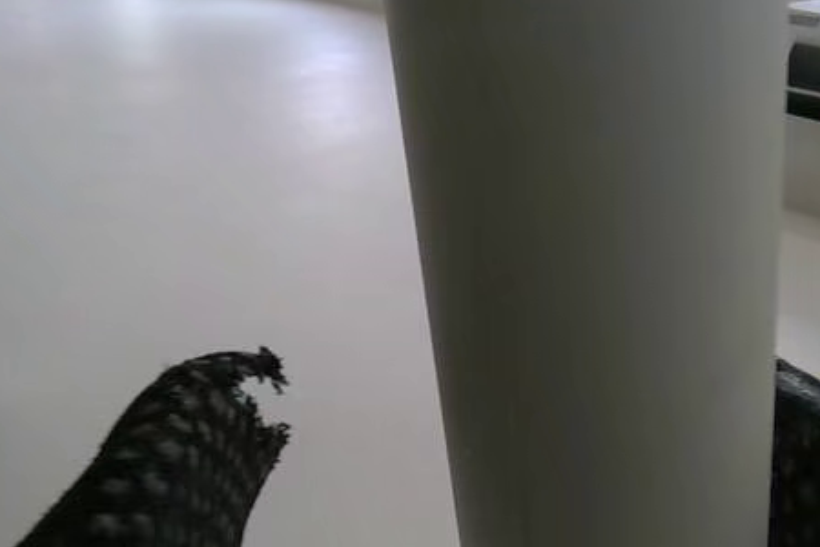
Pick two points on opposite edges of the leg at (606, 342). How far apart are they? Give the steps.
Physical size ≈ 3.3 cm
Opposite edges: (432, 342), (775, 342)
Size in pixels = 775 − 432 = 343 px
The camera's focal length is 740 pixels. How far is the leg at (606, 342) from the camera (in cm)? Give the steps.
Depth = focal length × physical size / size in pixels = 740 × 3.3 / 343 = 7.1 cm
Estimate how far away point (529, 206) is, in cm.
6.7
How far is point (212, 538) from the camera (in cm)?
7.2
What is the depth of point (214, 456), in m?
0.08
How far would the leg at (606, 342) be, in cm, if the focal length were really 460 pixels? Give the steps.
Depth = focal length × physical size / size in pixels = 460 × 3.3 / 343 = 4.4 cm
